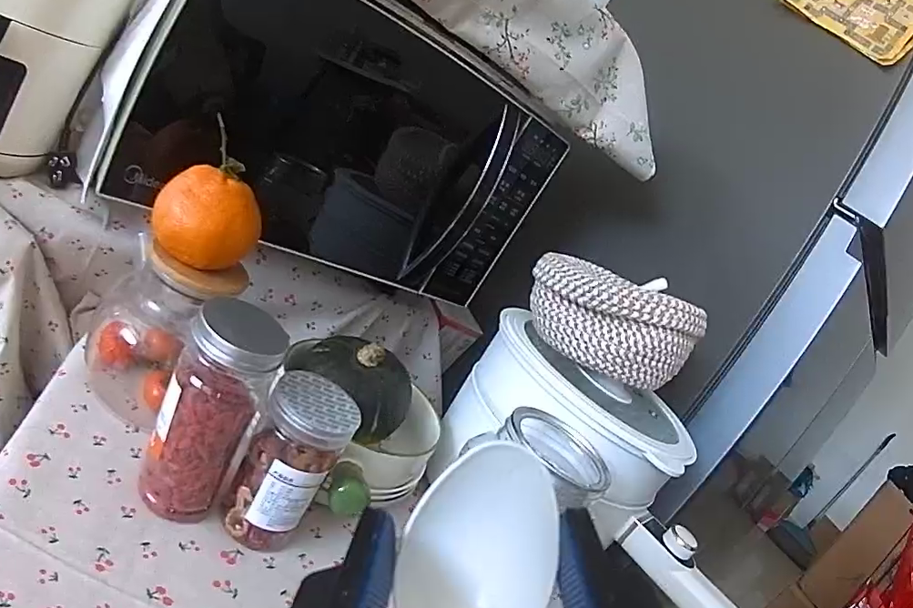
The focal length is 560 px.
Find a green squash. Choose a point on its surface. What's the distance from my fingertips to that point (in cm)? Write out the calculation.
Where the fingertips would meet: pixel (471, 532), depth ≈ 13.1 cm
Green squash: pixel (378, 382), depth ≈ 44.5 cm
Ahead = object depth - fingertip depth = 44.5 - 13.1 = 31.4 cm
Right of the fingertips ≈ -7.6 cm
Down from the fingertips ≈ -3.8 cm
Straight-line distance = sqrt(ahead^2 + right^2 + down^2) = sqrt(31.4^2 + (-7.6)^2 + (-3.8)^2) = 32.5 cm
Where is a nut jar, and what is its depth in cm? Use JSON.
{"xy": [231, 358], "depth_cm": 28.5}
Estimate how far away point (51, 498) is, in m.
0.276
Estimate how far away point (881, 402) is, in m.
2.315
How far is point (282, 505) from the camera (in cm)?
34.4
